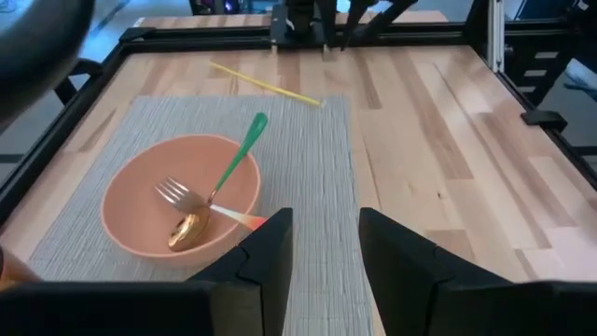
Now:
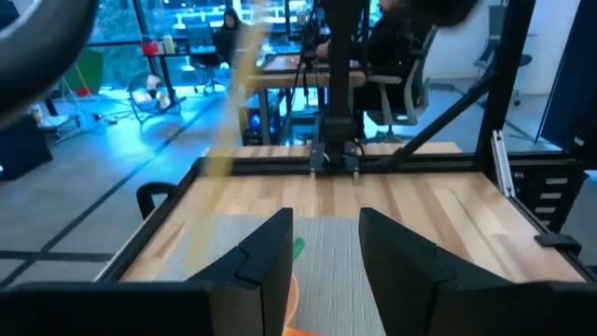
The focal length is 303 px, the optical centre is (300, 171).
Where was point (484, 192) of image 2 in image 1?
[470, 68]
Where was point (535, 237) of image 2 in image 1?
[521, 115]
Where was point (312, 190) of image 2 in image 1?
[273, 68]
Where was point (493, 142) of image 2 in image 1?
[492, 8]
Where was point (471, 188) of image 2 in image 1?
[456, 62]
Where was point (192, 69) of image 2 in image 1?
out of view
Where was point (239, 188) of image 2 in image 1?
[184, 66]
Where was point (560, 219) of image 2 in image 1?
[536, 99]
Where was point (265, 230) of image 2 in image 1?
on the gripper
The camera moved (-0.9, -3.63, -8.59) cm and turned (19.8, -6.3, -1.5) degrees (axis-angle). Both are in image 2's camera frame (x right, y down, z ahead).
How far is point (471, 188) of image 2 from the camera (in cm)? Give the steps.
In image 1: (456, 62)
Lens distortion: small
Without the rotation = (456, 62) rotated by (-19.8, 6.3, 1.5) degrees = (491, 172)
Parallax in x = 491 - 471 = 20 px
Pixels from centre = 491 - 300 = 191 px
Depth = (focal length * move right - pixels from centre * move ahead) / parallax = (303 * (-0.9) - 191 * (-8.59)) / 20 = (-272.7 - (-1640.69)) / 20 = 1367.99 / 20 = 68.4 cm
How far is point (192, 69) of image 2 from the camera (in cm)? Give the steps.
In image 1: out of view, so can't triangulate
Estimated depth ≈ 440.5 cm
